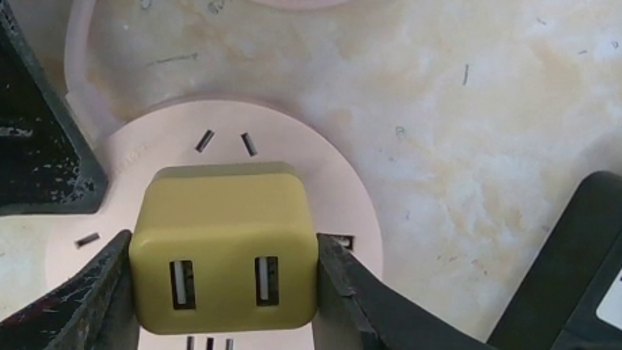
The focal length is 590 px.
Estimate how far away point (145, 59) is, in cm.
20.3
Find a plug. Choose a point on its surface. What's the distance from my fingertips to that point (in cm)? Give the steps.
Where the fingertips would meet: pixel (234, 242), depth ≈ 14.9 cm
Plug: pixel (222, 246), depth ≈ 12.1 cm
Ahead = object depth - fingertip depth = 12.1 - 14.9 = -2.8 cm
Right of the fingertips ≈ -0.2 cm
Down from the fingertips ≈ -0.3 cm
Straight-line distance = √(ahead² + right² + down²) = √((-2.8)² + (-0.2)² + (-0.3)²) = 2.8 cm
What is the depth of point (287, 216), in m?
0.125
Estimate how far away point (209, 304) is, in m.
0.123
